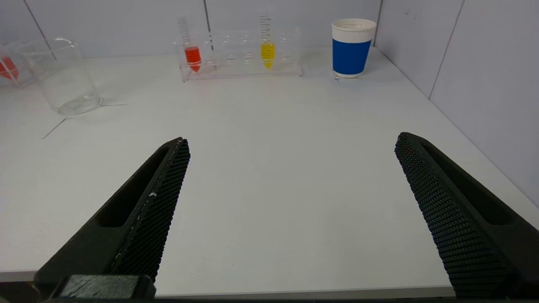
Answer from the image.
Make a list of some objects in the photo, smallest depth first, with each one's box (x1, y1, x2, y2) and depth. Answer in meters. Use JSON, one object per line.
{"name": "clear plastic cup", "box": [17, 38, 102, 116], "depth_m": 0.401}
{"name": "blue white paper cup", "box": [332, 19, 376, 78], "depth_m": 0.465}
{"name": "tube with yellow liquid", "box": [259, 11, 275, 69], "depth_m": 0.515}
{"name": "tube with red liquid", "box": [178, 16, 201, 72], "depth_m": 0.522}
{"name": "clear test tube rack", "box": [174, 27, 302, 82], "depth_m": 0.555}

